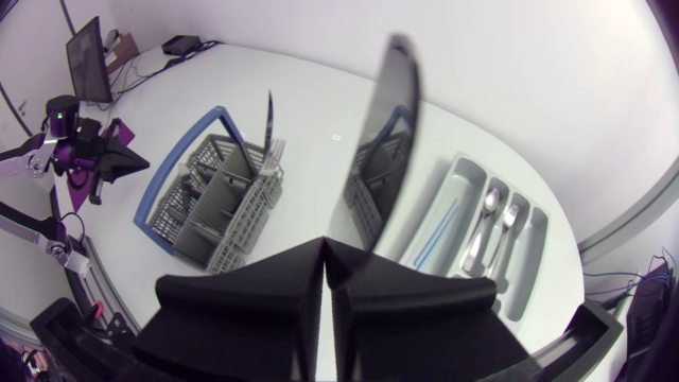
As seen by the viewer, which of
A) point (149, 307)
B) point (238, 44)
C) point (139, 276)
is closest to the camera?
point (149, 307)

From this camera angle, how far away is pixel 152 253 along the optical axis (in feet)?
1.305

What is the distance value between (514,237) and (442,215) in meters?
0.173

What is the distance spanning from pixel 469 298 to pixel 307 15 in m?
0.803

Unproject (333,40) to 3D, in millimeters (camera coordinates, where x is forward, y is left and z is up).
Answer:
(664, -12, 429)

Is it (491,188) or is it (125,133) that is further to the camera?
(125,133)

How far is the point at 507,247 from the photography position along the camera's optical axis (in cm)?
38.3

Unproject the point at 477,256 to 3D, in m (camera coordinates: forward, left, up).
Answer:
(0.387, -0.287, -0.150)

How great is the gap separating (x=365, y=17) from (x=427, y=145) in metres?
0.388

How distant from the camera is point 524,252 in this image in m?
0.372

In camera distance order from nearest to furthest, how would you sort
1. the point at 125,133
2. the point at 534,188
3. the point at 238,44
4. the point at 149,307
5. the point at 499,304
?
the point at 499,304
the point at 149,307
the point at 534,188
the point at 125,133
the point at 238,44

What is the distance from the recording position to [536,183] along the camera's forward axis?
0.482 metres

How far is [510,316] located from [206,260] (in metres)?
0.570

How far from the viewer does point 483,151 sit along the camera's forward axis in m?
0.538

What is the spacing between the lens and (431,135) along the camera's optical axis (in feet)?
1.850

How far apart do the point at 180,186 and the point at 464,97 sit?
71.1 cm

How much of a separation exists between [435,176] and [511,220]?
0.673ft

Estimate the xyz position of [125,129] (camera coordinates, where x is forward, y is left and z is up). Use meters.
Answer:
(0.614, 0.722, 0.173)

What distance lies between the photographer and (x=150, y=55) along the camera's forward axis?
0.960 m

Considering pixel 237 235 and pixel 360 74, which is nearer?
pixel 237 235

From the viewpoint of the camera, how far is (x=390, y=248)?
0.414m

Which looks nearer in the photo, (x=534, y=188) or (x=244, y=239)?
(x=244, y=239)

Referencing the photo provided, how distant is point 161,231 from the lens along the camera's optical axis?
333 mm
